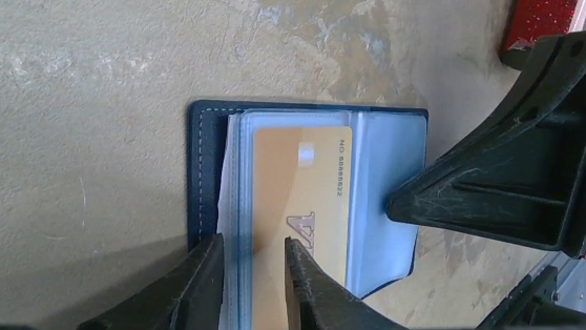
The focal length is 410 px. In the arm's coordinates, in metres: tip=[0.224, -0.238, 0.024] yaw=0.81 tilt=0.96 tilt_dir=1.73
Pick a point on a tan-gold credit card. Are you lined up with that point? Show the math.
Tan-gold credit card: at (301, 164)
Spot straight below the gripper: (243, 243)
Error right in the image ≈ 0.028 m
Error up in the image ≈ 0.028 m
Image right, in the arm's axes = (cos(yaw), sin(yaw)) = (cos(0.81), sin(0.81)) = (0.689, 0.724)
Image up, in the arm's axes = (-sin(yaw), cos(yaw)) = (-0.724, 0.689)
Move = error right * image right + error up * image up = 0.028 * (0.689, 0.724) + 0.028 * (-0.724, 0.689) = (-0.001, 0.040) m
New position = tip + move = (0.224, -0.238) + (-0.001, 0.040) = (0.223, -0.198) m
Distance to move = sqrt((-0.001)^2 + 0.040^2) = 0.040 m
Lined up (within 0.02 m)? 0.040 >= 0.02, so no
